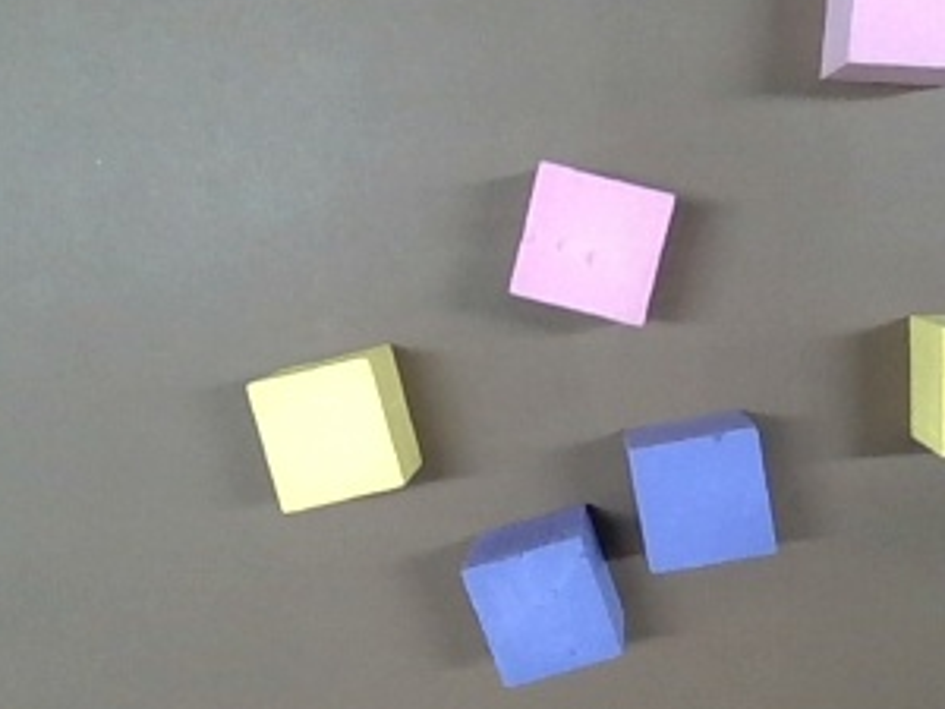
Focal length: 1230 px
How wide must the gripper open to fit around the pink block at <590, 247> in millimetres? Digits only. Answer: 61
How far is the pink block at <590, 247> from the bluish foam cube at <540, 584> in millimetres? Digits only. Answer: 156
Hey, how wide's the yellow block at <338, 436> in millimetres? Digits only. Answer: 69
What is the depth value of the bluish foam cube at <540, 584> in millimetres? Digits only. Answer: 565
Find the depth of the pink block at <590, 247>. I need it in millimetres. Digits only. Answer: 541
